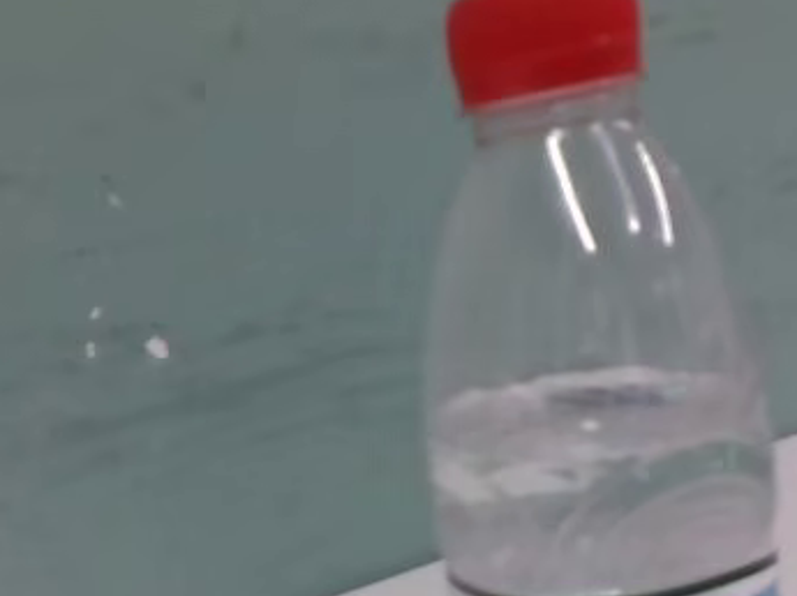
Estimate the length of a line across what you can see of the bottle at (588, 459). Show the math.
True size ≈ 6.1 cm
Edges: (433, 483), (771, 432)
Size in pixels = sqrt((771 - 433)^2 + (483 - 432)^2) = 342 px
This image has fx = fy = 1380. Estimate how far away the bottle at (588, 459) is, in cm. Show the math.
Depth = focal length * true size / size in pixels = 1380 * 6.1 / 342 = 24.6 cm
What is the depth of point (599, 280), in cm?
23.1
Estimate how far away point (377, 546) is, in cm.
61.1
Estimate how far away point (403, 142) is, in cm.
57.5
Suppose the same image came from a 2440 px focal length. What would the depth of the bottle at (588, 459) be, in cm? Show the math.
Depth = focal length * true size / size in pixels = 2440 * 6.1 / 342 = 43.5 cm
